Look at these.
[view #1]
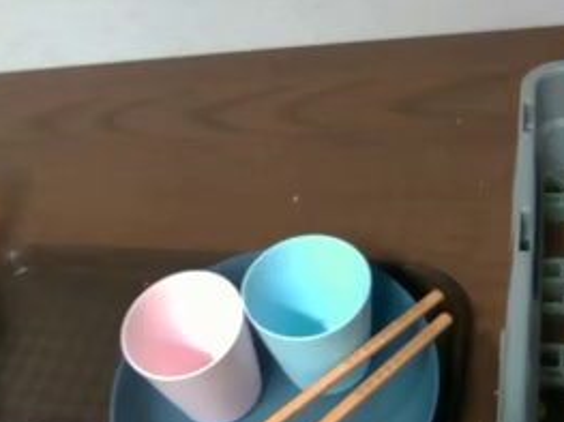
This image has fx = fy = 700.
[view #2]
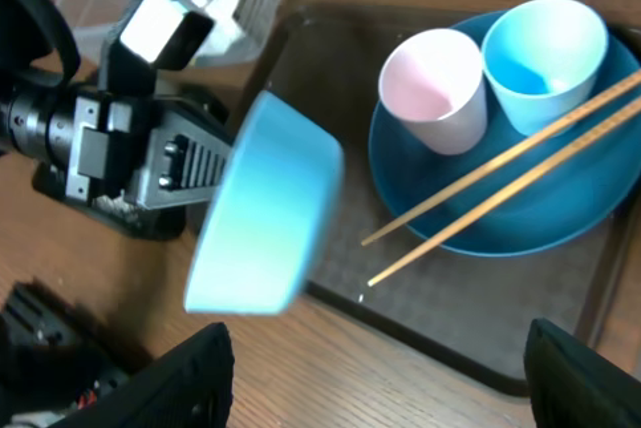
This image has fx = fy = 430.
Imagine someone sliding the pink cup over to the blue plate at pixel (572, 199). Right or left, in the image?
Right.
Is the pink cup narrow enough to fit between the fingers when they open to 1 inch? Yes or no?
No.
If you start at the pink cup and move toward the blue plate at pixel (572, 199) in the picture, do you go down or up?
Down.
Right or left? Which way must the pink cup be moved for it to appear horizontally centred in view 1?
Right.
